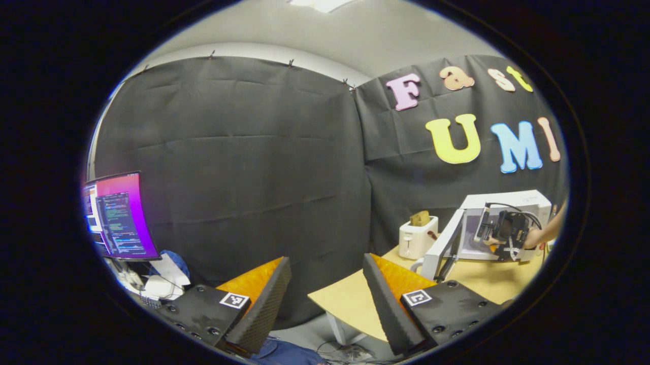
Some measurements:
the tabletop seen at (355, 304) compared to pixel (346, 235), nearer: The tabletop seen at (355, 304).
3D dist the tabletop seen at (355, 304) to pixel (243, 98): 117.7 centimetres.
shallower of pixel (423, 187) and the toaster seen at (416, 235): The toaster seen at (416, 235).
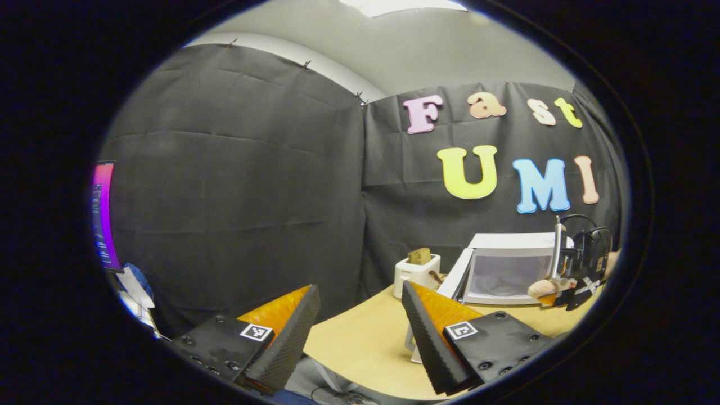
the wooden table seen at (365, 337) compared to the white toaster seen at (416, 271), nearer: The wooden table.
3D dist the wooden table seen at (365, 337) to the white toaster seen at (416, 271): 31.8 centimetres.
shallower of pixel (496, 198) and pixel (347, 242): Pixel (496, 198).
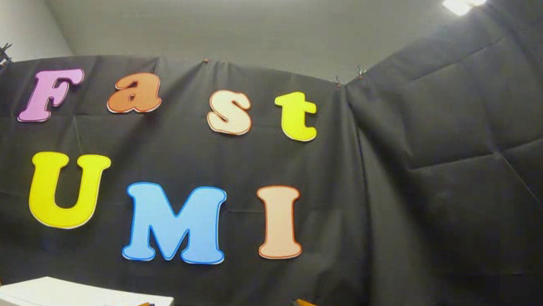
pixel (450, 204) compared to pixel (400, 69), nearer: Pixel (450, 204).
3D dist pixel (391, 88) to pixel (189, 177): 87.5 centimetres.
